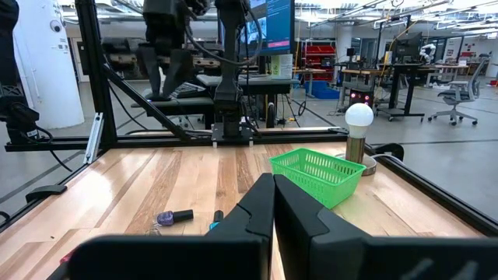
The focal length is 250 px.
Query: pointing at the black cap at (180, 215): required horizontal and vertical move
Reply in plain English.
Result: 0.118 metres to the left and 0.196 metres down to line up with the black cap at (180, 215).
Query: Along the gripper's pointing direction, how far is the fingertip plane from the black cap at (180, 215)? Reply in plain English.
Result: Close to 0.239 metres.
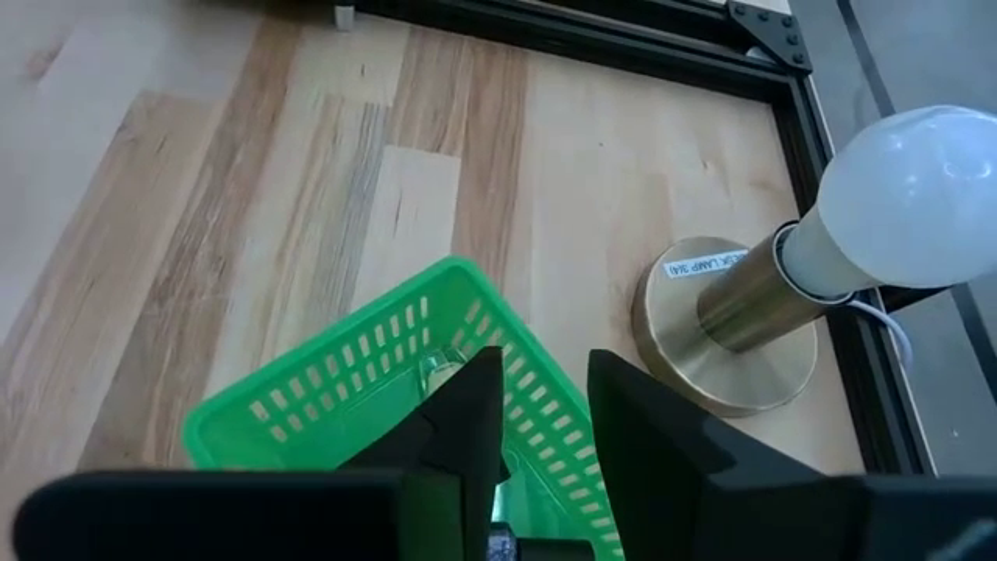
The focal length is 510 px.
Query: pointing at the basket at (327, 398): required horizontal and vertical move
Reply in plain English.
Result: 0.077 metres to the left and 0.057 metres down to line up with the basket at (327, 398).
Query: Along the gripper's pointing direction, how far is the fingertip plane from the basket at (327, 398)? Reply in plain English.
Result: Close to 0.075 metres.
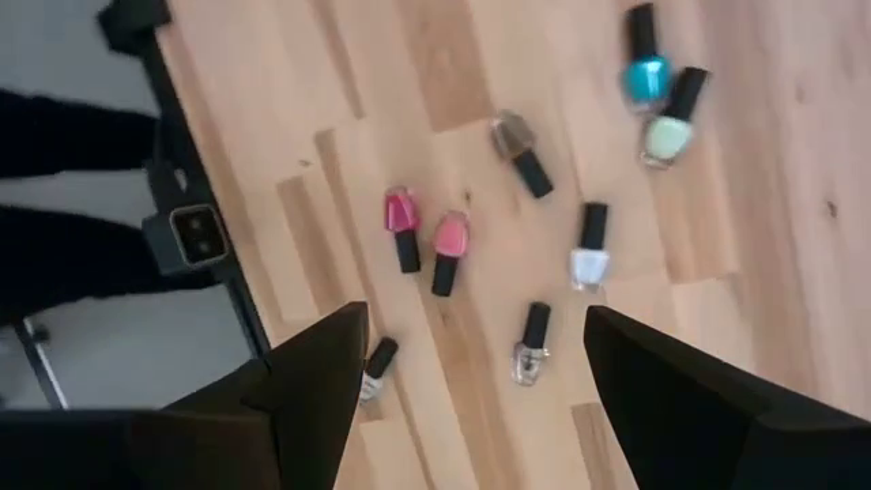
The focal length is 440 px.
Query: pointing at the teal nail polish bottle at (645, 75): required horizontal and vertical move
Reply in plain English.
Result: 0.119 metres to the right and 0.060 metres up to line up with the teal nail polish bottle at (645, 75).
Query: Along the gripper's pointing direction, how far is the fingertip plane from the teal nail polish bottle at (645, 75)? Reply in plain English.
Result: Close to 0.193 metres.
